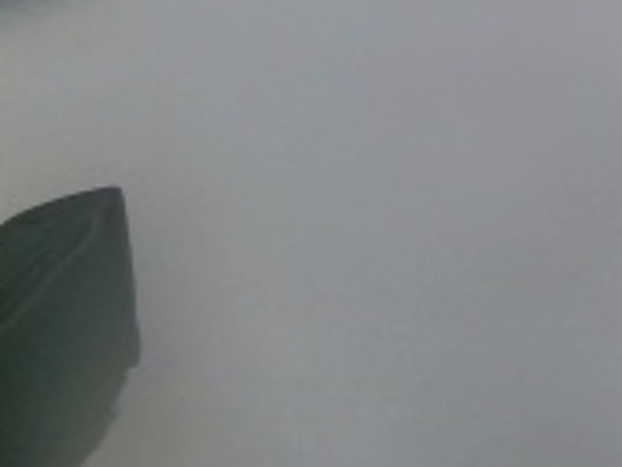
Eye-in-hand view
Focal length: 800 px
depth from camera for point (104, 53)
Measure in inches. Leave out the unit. 15.3
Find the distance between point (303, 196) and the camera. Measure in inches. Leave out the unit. 10.7
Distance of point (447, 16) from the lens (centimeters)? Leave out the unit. 38.3
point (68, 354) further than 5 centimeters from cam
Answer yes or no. yes
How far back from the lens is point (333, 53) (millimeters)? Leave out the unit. 362
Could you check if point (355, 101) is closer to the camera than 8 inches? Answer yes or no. no
